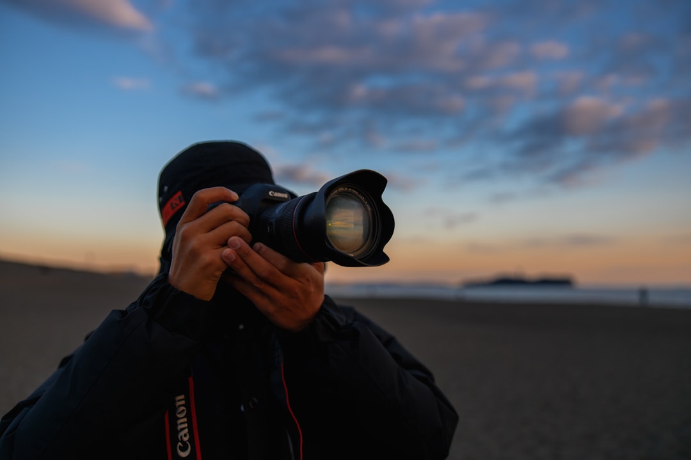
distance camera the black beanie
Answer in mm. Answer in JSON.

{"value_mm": 824}

